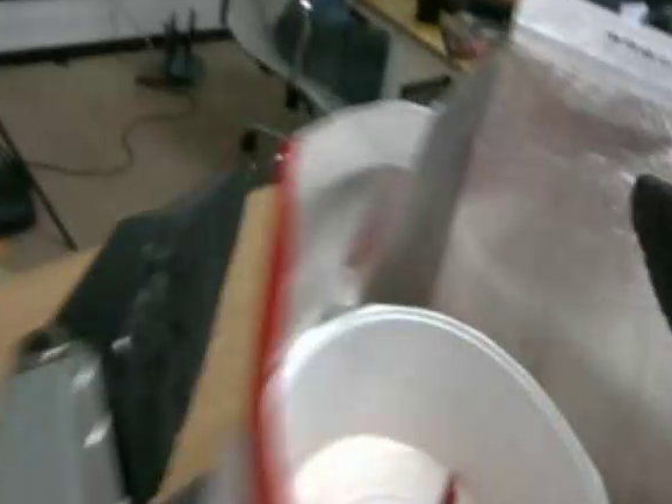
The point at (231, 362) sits 0.561 m from the camera.
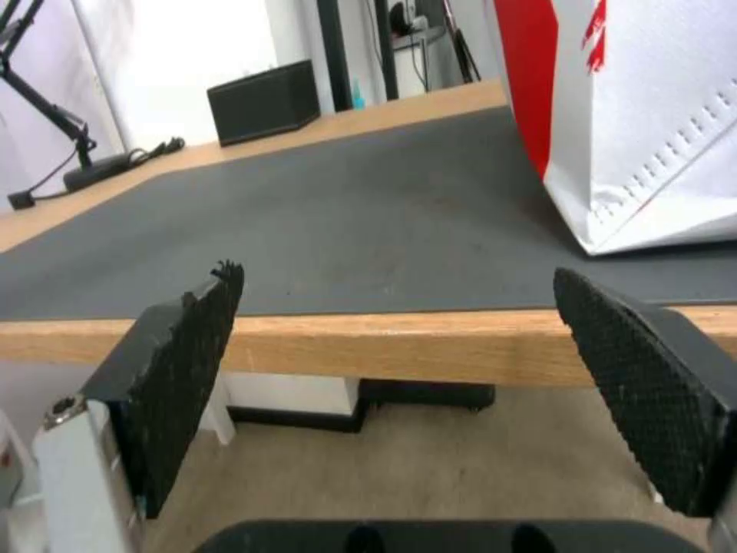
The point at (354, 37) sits 1.311 m from the camera.
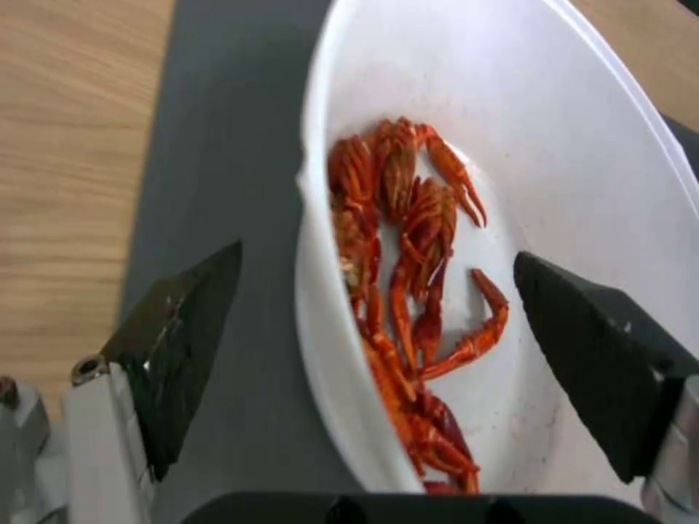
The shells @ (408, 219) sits 0.194 m from the camera.
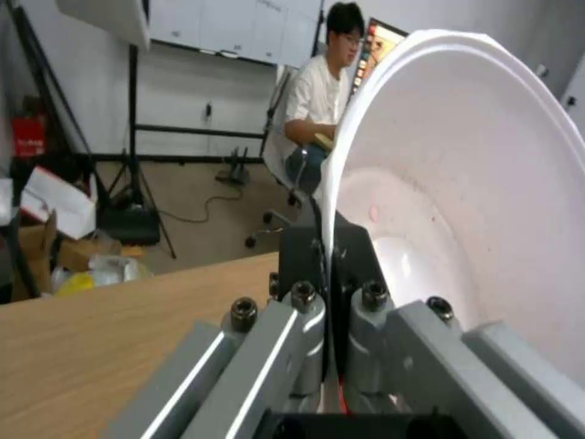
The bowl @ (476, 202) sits 0.221 m from the camera.
